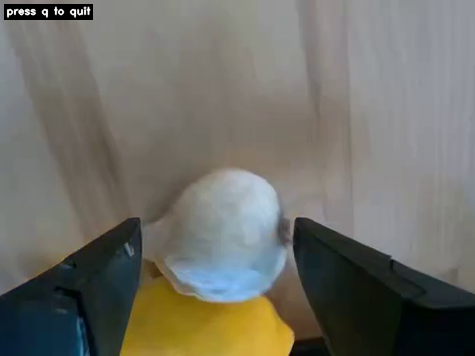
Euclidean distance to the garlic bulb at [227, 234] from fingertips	8 millimetres
